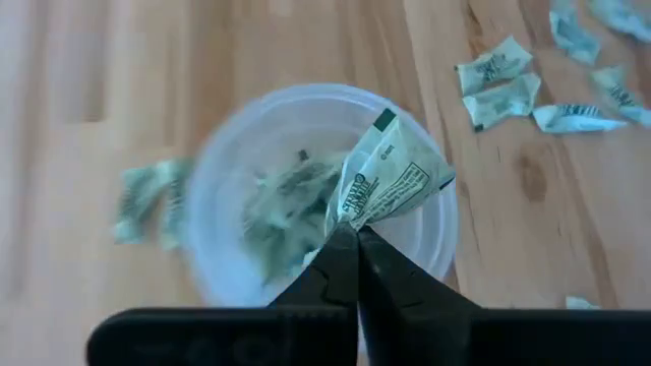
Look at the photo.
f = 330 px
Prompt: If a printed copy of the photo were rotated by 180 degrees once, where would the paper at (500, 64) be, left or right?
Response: left

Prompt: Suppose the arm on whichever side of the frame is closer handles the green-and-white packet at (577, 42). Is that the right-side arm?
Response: yes

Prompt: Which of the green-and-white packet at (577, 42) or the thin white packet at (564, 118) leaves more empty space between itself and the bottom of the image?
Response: the green-and-white packet

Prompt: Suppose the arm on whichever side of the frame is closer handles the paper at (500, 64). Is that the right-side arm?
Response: yes

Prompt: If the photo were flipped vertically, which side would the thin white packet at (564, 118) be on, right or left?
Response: right

